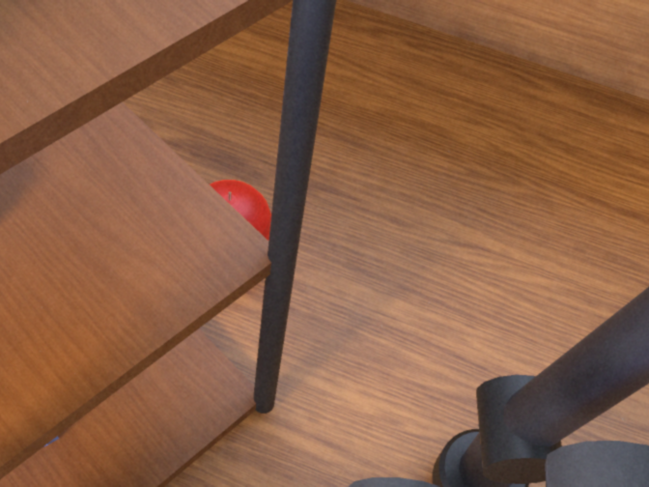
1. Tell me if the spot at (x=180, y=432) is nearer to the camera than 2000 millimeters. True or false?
true
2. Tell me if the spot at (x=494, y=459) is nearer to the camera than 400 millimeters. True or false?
false
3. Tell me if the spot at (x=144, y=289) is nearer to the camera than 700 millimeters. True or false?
true
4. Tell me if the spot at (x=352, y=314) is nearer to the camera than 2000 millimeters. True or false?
true
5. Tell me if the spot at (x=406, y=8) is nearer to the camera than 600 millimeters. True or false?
false
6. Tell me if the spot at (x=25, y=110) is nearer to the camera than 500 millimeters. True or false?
true
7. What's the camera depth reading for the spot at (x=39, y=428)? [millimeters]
about 480 millimeters
